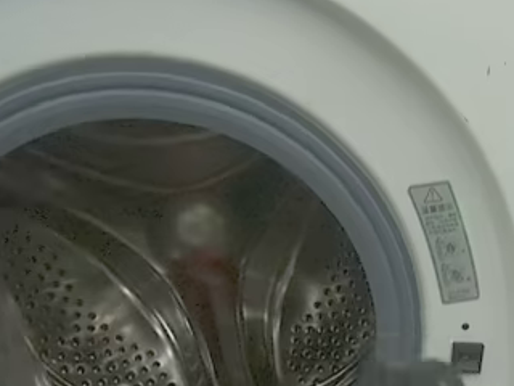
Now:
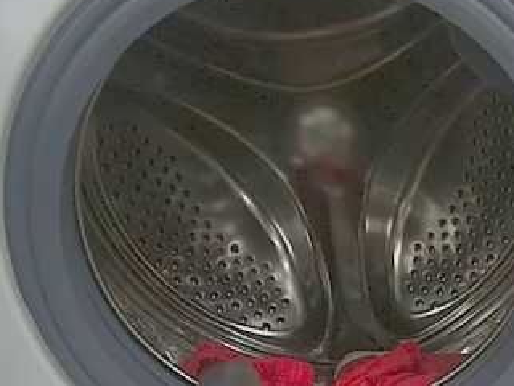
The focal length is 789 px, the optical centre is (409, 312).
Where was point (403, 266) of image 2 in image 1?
[284, 347]
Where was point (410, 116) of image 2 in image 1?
[280, 209]
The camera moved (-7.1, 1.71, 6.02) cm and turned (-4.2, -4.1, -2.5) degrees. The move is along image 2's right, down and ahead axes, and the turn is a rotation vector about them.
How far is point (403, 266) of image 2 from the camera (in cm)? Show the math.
Match in image 1: (284, 347)
Lens distortion: small
Without the rotation = (284, 347) rotated by (4.2, 4.1, 2.5) degrees = (341, 285)
Shift in x = 341 - 403 = -62 px
Pixels from centre = 341 - 409 = -68 px
Depth = (focal length * move right - pixels from centre * move ahead) / shift = (789 * (-7.1) - (-68) * 6.02) / (-62) = (-5601.9 - (-409.36)) / (-62) = -5192.54 / (-62) = 83.8 cm
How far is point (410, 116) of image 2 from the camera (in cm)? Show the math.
Match in image 1: (280, 209)
Lens distortion: small
Without the rotation = (280, 209) rotated by (4.2, 4.1, 2.5) degrees = (342, 146)
Shift in x = 342 - 410 = -68 px
Pixels from centre = 342 - 409 = -67 px
Depth = (focal length * move right - pixels from centre * move ahead) / shift = (789 * (-7.1) - (-67) * 6.02) / (-68) = (-5601.9 - (-403.34)) / (-68) = -5198.56 / (-68) = 76.4 cm
